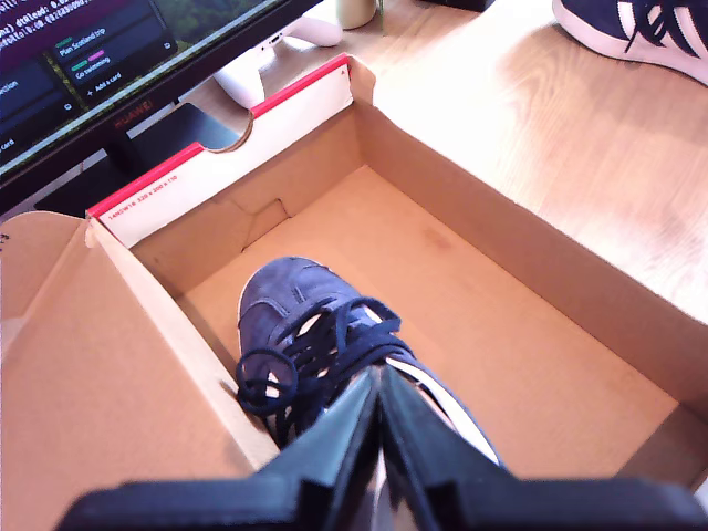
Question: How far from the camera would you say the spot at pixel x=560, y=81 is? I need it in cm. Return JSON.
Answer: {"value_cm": 49.2}

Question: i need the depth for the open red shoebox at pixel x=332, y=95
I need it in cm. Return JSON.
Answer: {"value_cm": 36.9}

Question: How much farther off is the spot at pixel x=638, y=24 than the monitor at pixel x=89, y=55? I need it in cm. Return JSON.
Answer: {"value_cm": 13.9}

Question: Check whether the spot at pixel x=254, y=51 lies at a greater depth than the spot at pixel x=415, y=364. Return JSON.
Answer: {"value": true}

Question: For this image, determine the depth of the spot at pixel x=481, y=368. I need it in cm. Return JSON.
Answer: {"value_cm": 33.8}

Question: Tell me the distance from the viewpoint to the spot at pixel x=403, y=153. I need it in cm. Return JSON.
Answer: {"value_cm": 38.2}

